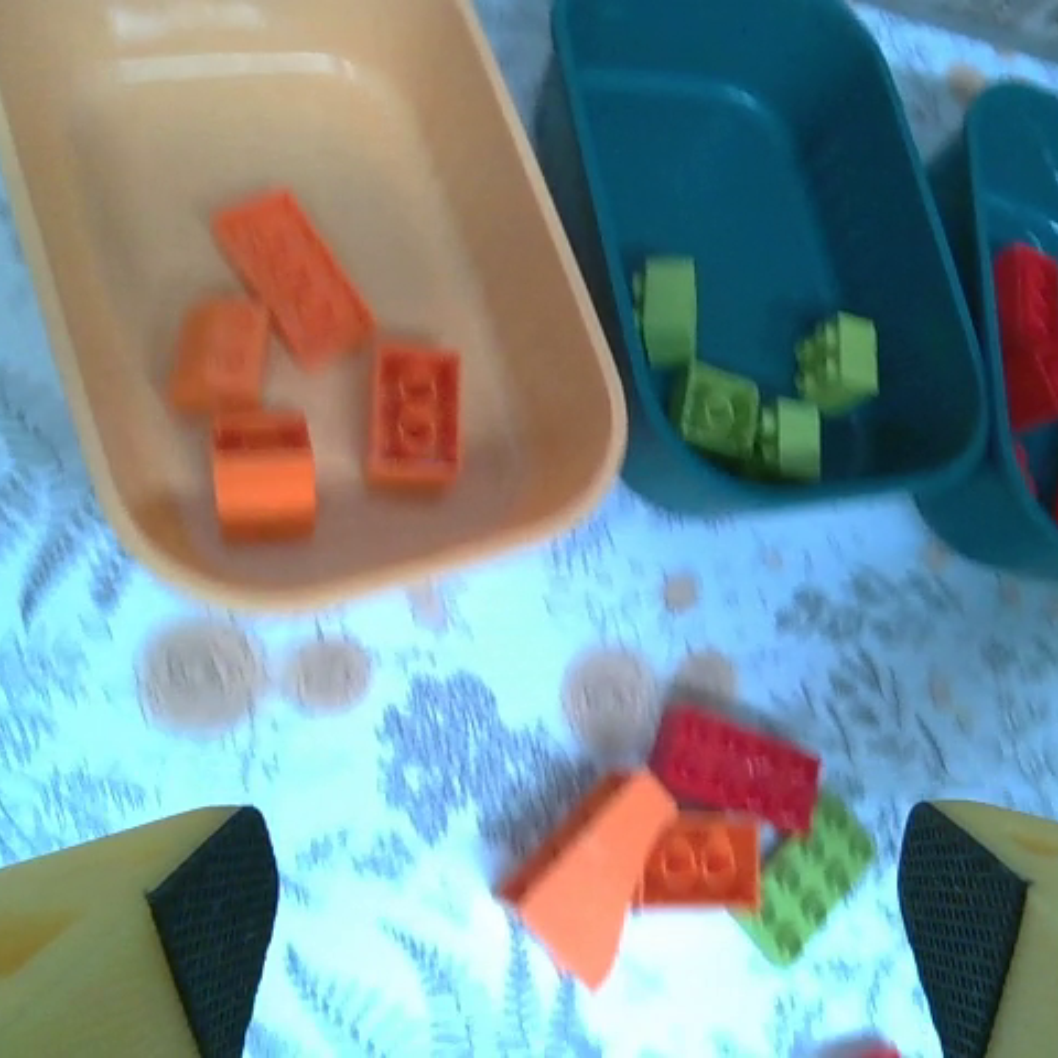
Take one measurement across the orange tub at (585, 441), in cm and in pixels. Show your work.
Physical size ≈ 16.5 cm
Opposite edges: (50, 331), (542, 185)
Apparent size = √((542 − 50)² + (331 − 185)²) = 513 px
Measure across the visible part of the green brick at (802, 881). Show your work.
Physical size ≈ 6.4 cm
Opposite edges: (754, 940), (856, 818)
Apparent size = √((856 − 754)² + (940 − 818)²) = 159 px
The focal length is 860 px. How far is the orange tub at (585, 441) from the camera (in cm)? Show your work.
Depth = focal length × physical size ÷ apparent size = 860 × 16.5 ÷ 513 = 27.7 cm
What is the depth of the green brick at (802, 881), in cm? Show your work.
Depth = focal length × physical size ÷ apparent size = 860 × 6.4 ÷ 159 = 34.6 cm
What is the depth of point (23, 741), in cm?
26.3
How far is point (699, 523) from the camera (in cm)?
36.6
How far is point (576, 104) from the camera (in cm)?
31.7
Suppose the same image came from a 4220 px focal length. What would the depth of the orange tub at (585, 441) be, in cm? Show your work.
Depth = focal length × physical size ÷ apparent size = 4220 × 16.5 ÷ 513 = 135.7 cm
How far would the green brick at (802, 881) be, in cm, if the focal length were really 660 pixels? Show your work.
Depth = focal length × physical size ÷ apparent size = 660 × 6.4 ÷ 159 = 26.6 cm
